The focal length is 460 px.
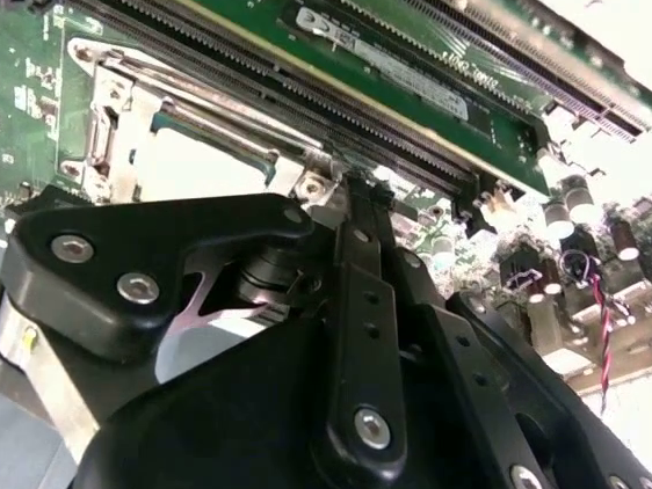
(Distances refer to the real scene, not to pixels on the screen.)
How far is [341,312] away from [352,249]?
3.2 cm

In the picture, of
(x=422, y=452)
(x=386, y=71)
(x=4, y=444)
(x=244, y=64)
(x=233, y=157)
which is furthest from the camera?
(x=4, y=444)

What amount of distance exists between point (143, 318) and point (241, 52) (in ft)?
0.278

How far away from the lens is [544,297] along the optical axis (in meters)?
0.190

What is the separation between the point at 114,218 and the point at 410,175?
0.308 feet

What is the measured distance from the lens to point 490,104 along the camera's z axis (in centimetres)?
12.5

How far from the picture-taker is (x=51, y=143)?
6.59 inches

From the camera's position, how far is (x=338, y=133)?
0.142m

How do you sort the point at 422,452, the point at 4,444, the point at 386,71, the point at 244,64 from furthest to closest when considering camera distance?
1. the point at 4,444
2. the point at 244,64
3. the point at 386,71
4. the point at 422,452

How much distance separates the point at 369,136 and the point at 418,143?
0.59 inches

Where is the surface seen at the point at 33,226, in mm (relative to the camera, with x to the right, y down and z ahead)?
(-47, -3, 73)

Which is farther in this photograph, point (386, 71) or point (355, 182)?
point (355, 182)

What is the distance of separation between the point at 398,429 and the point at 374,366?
0.011 meters

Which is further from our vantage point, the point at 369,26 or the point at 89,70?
the point at 89,70

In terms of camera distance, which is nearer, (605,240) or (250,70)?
(250,70)

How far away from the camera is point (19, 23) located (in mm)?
132

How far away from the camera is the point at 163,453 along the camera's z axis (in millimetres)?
55

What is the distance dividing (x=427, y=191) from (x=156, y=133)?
9.3 cm

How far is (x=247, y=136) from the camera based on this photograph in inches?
5.85

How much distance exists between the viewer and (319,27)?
0.103m

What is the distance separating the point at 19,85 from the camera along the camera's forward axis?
149 millimetres

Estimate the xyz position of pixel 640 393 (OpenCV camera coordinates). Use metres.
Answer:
(0.110, 0.052, 0.161)

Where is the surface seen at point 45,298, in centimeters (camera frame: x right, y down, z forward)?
(-4.2, 0.8, 6.9)
